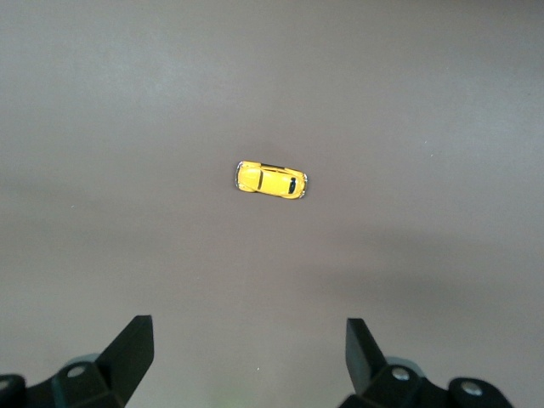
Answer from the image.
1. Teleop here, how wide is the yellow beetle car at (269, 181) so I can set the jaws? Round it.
around 4 cm
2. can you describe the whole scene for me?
a small yellow toy car sits by itself on a plain grey surface, seen from above. two black gripper fingers reach in from the bottom corners of the view, and the rest of the surface is mostly bare.
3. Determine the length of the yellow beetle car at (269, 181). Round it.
around 11 cm
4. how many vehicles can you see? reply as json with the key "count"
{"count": 1}
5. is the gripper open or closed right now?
open
